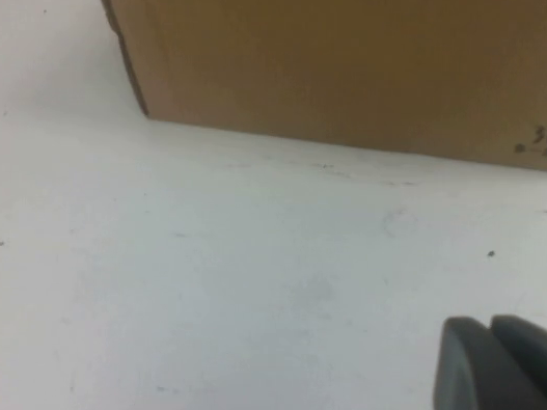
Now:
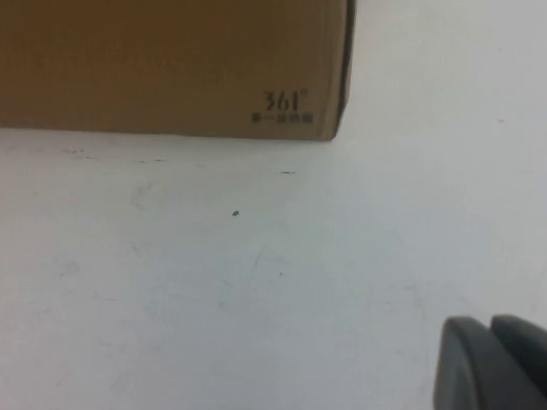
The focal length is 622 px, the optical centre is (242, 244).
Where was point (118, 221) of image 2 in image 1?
[370, 247]
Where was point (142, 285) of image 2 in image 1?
[395, 321]
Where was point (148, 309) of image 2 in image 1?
[401, 348]
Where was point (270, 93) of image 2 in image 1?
[540, 126]
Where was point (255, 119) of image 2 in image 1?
[518, 150]
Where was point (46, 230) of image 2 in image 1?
[302, 248]
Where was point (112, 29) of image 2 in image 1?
[383, 56]
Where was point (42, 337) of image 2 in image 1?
[303, 358]
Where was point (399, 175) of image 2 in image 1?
out of view
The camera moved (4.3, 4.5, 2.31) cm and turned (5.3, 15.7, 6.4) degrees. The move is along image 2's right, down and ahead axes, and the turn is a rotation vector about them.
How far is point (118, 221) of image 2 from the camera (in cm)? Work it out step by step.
Match in image 1: (370, 247)
Lens distortion: small
With the camera's turn undone = (370, 247) rotated by (-5.3, -15.7, -6.4) degrees = (201, 300)
Parallax in x = 201 - 118 = 83 px
Pixels from centre = 201 - 242 = -41 px
Depth = (focal length * move right - pixels from centre * move ahead) / parallax = (622 * 4.3 - (-41) * 2.31) / 83 = (2674.6 - (-94.71)) / 83 = 2769.31 / 83 = 33.4 cm
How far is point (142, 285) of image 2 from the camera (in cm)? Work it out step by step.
Match in image 1: (395, 321)
Lens distortion: small
With the camera's turn undone = (395, 321) rotated by (-5.3, -15.7, -6.4) degrees = (233, 369)
Parallax in x = 233 - 142 = 91 px
Pixels from centre = 233 - 242 = -9 px
Depth = (focal length * move right - pixels from centre * move ahead) / parallax = (622 * 4.3 - (-9) * 2.31) / 91 = (2674.6 - (-20.79)) / 91 = 2695.39 / 91 = 29.6 cm
